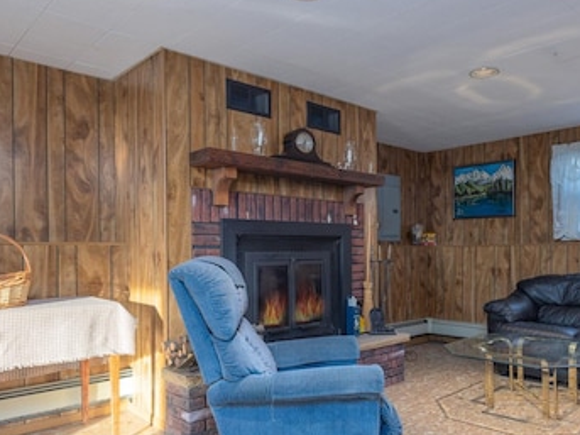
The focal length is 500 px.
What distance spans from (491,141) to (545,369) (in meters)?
3.39

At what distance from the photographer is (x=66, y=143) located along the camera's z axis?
3.75 m

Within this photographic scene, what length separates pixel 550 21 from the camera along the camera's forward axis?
2725mm

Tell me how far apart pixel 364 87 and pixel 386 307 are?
2.76m

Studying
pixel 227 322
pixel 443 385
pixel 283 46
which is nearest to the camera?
pixel 227 322

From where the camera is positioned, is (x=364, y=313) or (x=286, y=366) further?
(x=364, y=313)

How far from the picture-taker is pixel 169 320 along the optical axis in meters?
3.29

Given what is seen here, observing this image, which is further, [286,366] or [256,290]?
[256,290]

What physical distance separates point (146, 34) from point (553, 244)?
13.8ft

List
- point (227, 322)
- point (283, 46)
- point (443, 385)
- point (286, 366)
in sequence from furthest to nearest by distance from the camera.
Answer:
1. point (443, 385)
2. point (283, 46)
3. point (286, 366)
4. point (227, 322)

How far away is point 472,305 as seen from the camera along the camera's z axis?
567 centimetres

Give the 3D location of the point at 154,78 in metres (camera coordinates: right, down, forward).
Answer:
(-0.83, -0.87, 3.44)

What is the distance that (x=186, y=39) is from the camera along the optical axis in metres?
3.23

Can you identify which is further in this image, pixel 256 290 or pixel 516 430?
pixel 256 290

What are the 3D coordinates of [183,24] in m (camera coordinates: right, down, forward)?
(-0.57, -1.07, 3.03)

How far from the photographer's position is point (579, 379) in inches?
140

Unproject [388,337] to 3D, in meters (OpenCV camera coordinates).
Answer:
(0.81, 0.99, 3.97)

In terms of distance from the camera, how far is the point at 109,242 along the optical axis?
373 centimetres

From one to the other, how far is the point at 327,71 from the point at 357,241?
145 centimetres

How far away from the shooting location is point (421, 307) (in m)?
6.11

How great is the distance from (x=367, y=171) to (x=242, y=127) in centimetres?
133

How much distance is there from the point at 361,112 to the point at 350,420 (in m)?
3.03

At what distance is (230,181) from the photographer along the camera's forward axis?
3523mm
